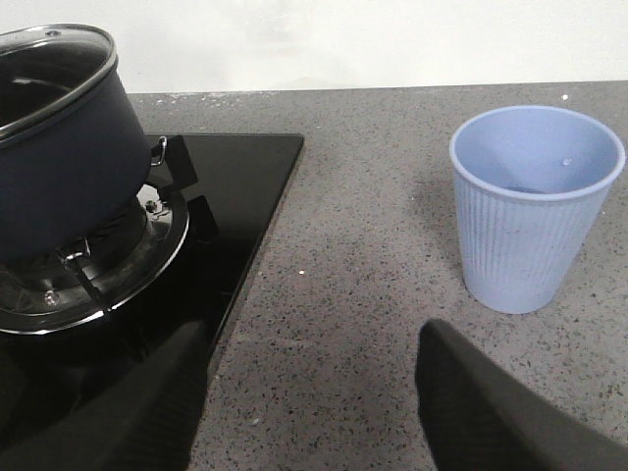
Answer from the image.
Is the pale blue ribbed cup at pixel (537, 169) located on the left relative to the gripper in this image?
No.
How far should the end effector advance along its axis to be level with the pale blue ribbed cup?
180 millimetres.
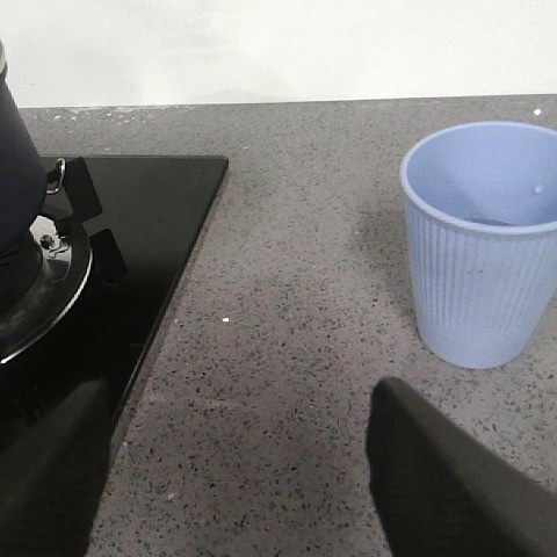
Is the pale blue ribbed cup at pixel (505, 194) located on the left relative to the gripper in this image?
No.
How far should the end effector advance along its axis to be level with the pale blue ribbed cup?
180 millimetres.
